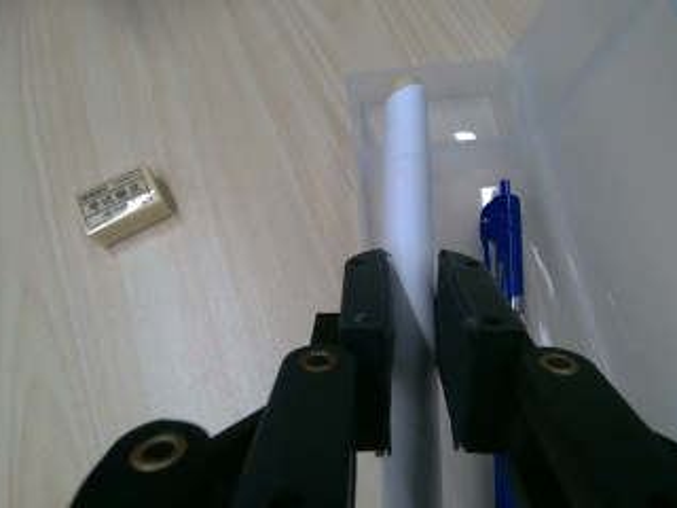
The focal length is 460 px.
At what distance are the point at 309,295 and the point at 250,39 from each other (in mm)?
147

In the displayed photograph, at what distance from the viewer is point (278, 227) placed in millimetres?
198

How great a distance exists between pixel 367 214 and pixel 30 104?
0.178m

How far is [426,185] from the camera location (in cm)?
11.2

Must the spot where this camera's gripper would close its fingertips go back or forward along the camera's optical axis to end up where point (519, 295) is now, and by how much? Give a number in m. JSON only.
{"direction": "forward", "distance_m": 0.054}

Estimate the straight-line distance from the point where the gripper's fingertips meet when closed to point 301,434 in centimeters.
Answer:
6.2

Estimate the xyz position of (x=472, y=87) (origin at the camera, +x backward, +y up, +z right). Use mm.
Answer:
(-215, 79, 64)

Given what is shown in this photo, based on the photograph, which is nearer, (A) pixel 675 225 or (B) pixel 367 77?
(A) pixel 675 225

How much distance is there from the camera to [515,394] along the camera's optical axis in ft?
0.227

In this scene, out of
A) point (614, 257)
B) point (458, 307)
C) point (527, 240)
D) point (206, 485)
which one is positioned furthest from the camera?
point (527, 240)

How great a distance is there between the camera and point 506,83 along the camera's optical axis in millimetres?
206

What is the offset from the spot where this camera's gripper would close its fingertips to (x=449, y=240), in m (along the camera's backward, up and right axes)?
(-0.077, 0.012, 0.031)

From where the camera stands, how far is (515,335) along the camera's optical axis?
2.70 inches

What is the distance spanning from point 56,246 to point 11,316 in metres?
0.032

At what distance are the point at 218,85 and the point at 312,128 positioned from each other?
0.055 metres

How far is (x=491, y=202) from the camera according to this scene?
0.605ft

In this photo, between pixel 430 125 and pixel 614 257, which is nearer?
pixel 614 257

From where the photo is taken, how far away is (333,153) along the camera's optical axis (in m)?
0.211

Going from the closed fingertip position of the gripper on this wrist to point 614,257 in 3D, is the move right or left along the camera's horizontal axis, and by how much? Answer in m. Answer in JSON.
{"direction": "right", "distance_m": 0.076}

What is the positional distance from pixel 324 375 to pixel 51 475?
15.2 cm

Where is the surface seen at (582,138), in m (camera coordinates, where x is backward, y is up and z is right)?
(-0.158, 0.041, 0.087)

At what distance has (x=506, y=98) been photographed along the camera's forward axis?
207 millimetres

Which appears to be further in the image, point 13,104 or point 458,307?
point 13,104

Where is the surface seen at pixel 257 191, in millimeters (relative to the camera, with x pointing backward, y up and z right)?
(-205, 28, -36)

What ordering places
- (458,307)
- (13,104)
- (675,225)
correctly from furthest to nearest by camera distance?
(13,104) → (675,225) → (458,307)

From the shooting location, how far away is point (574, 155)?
0.536ft
